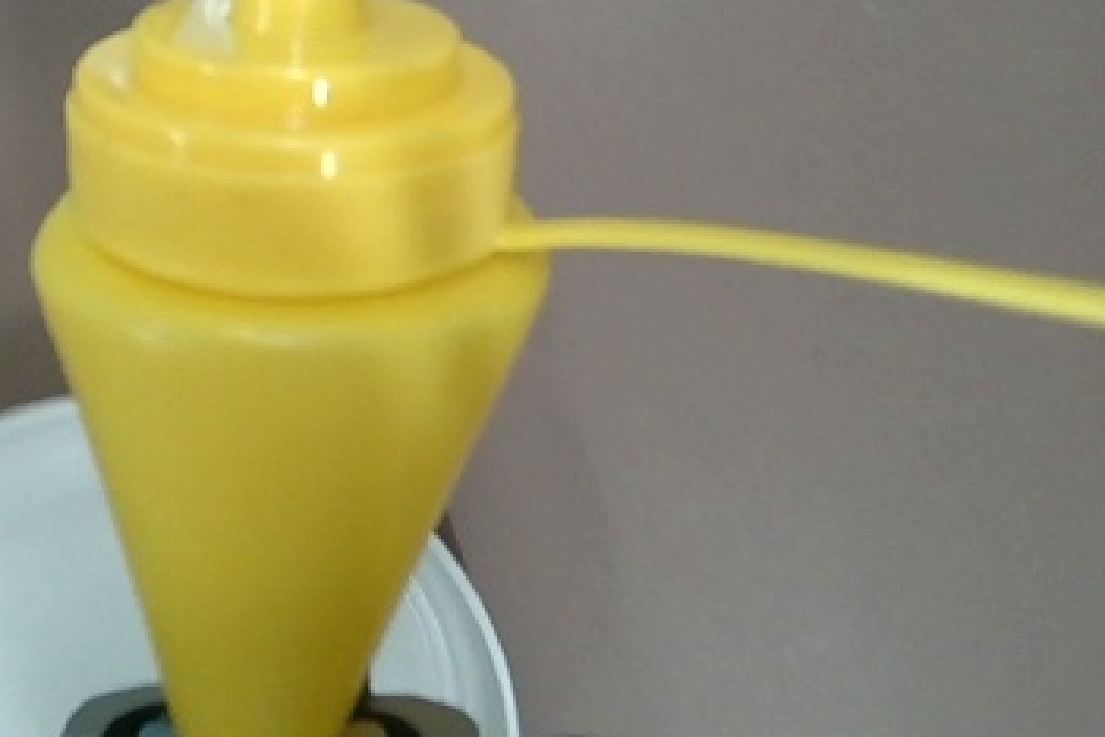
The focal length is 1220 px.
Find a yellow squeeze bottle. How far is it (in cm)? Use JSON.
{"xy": [284, 303], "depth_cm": 8.9}
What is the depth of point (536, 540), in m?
0.34
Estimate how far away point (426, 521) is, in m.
0.10
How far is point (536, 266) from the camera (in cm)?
11.0
